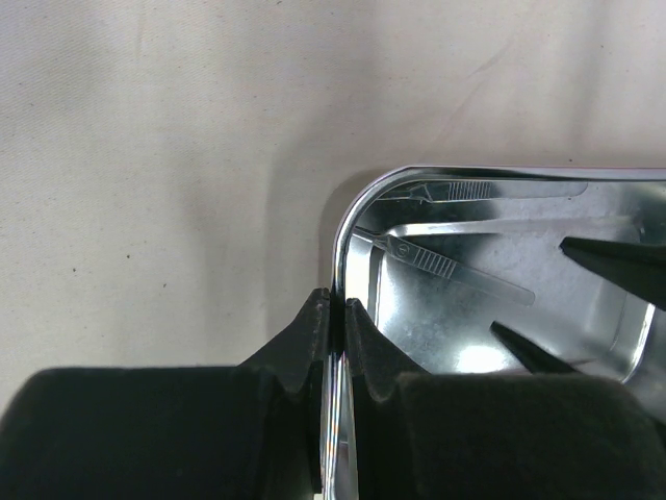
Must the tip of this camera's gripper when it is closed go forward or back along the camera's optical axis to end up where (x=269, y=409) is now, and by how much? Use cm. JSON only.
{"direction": "back", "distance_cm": 11.5}

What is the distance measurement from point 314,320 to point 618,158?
0.19 metres

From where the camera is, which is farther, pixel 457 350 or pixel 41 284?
pixel 457 350

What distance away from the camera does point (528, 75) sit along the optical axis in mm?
179

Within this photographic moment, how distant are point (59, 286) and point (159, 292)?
34 millimetres

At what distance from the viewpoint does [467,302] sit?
8.16 inches

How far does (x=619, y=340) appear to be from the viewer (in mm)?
256

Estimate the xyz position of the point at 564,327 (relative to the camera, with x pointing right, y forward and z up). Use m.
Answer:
(0.132, 0.236, -0.043)

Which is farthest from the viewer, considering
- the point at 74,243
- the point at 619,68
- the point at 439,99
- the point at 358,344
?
the point at 619,68

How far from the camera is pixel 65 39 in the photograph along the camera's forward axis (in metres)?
0.13

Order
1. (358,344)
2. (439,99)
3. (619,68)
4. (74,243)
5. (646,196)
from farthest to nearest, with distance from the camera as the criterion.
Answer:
(646,196), (619,68), (439,99), (74,243), (358,344)

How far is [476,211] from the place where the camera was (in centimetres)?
19.3

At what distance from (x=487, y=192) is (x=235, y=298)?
0.12 m

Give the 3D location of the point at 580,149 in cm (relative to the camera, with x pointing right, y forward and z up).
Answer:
(12.0, 20.1, 5.2)

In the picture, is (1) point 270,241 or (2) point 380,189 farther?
(1) point 270,241

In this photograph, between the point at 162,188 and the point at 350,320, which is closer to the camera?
the point at 350,320

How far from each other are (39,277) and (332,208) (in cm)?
11.2

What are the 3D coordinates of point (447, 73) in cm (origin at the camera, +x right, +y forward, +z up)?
(4.5, 16.8, 7.5)

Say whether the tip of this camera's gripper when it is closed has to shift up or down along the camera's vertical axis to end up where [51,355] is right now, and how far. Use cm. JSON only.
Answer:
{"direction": "down", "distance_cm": 2.1}

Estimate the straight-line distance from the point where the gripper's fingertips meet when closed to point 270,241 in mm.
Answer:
40

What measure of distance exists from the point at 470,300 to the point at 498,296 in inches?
0.68

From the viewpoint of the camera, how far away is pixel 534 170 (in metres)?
0.18

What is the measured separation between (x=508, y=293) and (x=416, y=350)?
0.06 metres

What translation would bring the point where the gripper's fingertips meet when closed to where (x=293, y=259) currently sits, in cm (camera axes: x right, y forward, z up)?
(-1.8, 2.3, 1.6)

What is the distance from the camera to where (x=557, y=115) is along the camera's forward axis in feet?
0.62

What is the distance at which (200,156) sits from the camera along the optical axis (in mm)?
149

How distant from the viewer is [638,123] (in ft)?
0.68
